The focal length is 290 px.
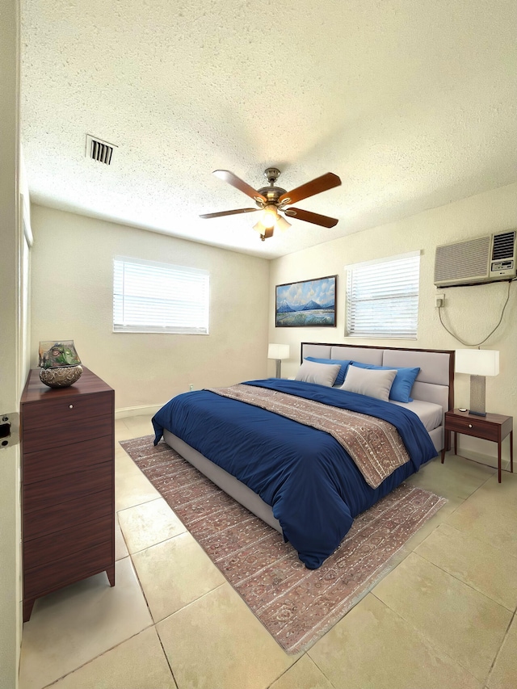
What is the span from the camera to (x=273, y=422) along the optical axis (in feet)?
7.31

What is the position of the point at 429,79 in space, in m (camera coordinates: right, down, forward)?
(0.97, -1.50, 1.62)

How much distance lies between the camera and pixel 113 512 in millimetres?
1459

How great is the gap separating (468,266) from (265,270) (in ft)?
10.9

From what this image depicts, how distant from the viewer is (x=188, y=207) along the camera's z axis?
331cm

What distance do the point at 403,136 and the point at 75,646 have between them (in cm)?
341

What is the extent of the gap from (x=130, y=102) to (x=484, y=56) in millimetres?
2021

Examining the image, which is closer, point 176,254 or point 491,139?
point 491,139

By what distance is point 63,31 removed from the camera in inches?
55.4

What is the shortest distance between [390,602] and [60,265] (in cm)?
434

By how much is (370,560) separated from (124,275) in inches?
161

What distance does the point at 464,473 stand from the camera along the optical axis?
2.68 m

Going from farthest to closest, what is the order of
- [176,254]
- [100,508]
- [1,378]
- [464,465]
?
1. [176,254]
2. [464,465]
3. [100,508]
4. [1,378]

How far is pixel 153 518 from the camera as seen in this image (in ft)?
6.54

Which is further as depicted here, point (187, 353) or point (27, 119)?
point (187, 353)

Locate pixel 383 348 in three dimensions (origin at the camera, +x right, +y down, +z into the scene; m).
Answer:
(1.65, 0.05, 3.79)

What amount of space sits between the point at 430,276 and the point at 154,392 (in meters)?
3.99

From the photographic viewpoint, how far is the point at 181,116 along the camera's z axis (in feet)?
6.38

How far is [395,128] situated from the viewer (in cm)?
201

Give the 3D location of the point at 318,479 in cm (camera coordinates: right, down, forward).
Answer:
(35, 78, 167)

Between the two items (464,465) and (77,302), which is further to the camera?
(77,302)

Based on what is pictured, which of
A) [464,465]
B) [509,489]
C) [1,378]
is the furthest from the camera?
[464,465]

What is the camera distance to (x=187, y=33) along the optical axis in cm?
141
